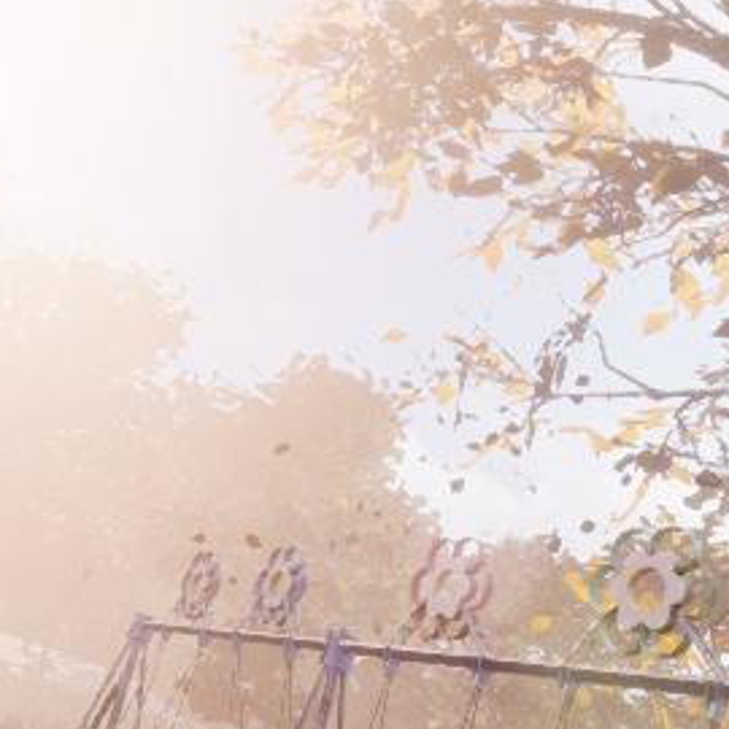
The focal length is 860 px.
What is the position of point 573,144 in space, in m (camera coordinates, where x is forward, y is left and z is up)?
(20.33, -4.75, 4.94)

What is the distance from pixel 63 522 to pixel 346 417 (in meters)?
30.4

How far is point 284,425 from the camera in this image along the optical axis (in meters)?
54.8

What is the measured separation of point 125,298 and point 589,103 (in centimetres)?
5684

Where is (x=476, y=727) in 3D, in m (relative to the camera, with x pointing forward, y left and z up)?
(54.55, -7.21, -23.72)

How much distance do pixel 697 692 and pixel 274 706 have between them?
109 feet

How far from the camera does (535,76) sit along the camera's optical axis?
2034 centimetres

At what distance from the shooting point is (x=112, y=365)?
7496cm

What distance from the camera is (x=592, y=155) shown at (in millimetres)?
19135

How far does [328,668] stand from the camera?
1006cm

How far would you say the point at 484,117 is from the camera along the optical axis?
2419 cm

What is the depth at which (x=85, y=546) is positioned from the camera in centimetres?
7568

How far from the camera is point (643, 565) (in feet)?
24.2

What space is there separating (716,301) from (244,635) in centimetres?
2074

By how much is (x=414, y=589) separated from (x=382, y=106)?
13656 mm

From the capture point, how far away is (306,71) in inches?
998

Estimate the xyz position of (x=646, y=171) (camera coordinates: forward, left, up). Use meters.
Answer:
(20.00, -6.32, 4.25)
